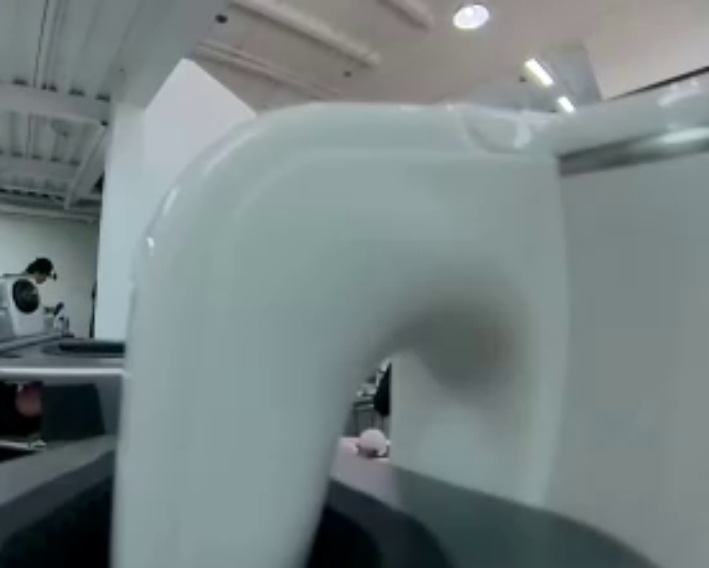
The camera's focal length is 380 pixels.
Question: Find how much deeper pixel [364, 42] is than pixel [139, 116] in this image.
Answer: 383 centimetres

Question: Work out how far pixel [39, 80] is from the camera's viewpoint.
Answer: 190 centimetres

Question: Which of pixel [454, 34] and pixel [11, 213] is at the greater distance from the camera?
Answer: Pixel [454, 34]

